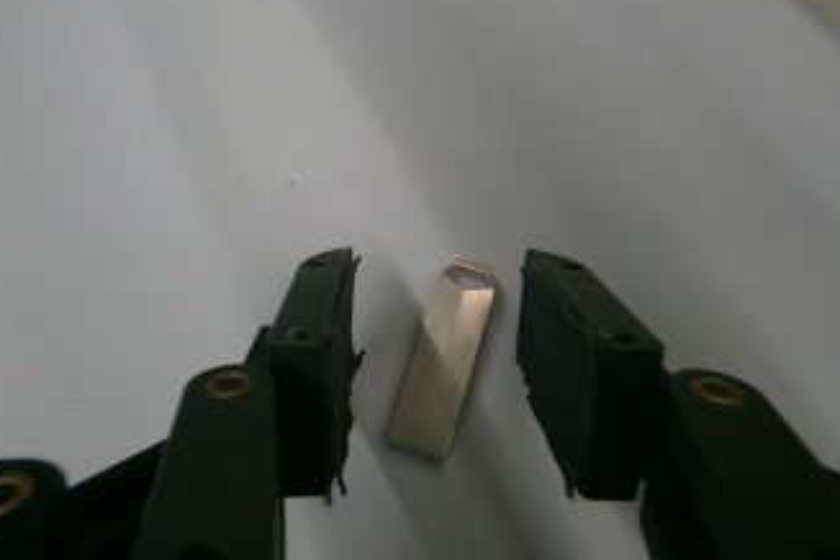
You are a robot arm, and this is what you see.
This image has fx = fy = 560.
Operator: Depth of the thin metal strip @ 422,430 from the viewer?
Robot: 10.5 cm.
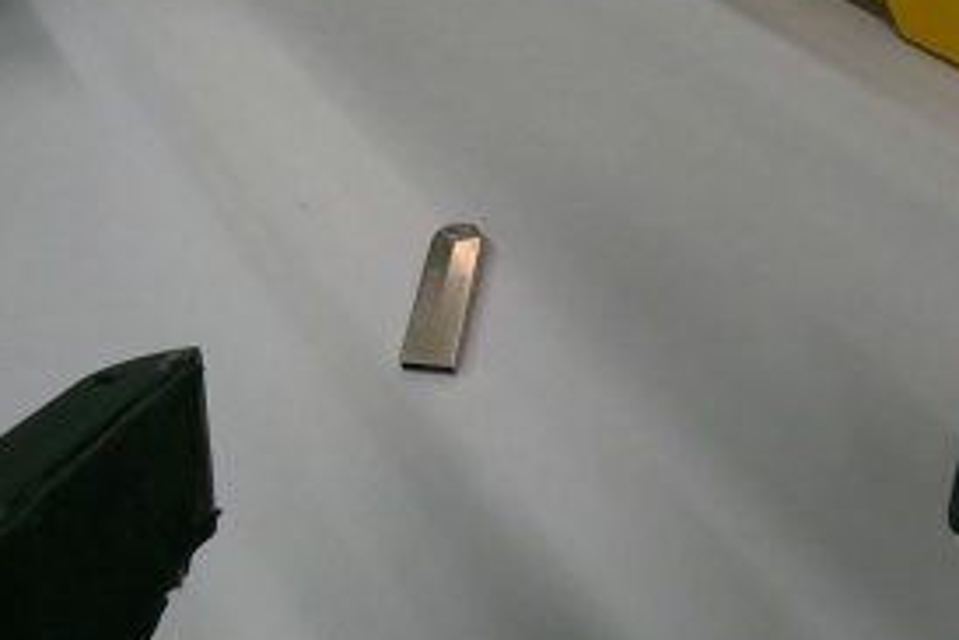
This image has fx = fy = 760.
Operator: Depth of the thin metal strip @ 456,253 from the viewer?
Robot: 17.7 cm.
